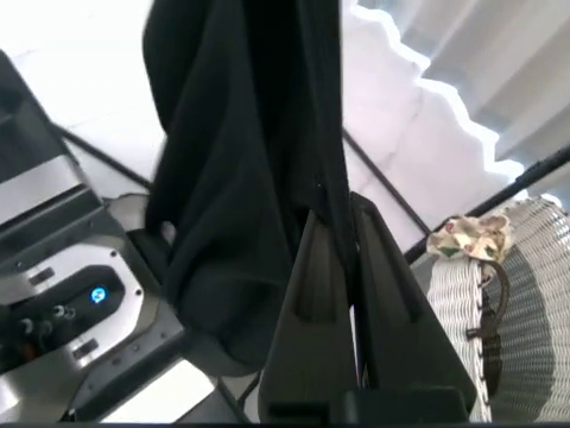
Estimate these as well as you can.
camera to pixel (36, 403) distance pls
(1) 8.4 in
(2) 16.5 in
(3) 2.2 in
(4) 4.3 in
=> (2)
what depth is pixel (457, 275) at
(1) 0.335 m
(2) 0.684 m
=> (2)
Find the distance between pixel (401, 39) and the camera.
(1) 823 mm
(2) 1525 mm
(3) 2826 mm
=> (2)
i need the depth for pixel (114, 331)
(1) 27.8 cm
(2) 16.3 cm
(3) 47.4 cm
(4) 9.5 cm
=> (3)
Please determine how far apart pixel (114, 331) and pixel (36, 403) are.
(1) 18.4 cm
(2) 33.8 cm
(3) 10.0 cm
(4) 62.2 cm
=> (3)
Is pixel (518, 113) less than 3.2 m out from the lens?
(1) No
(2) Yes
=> (2)
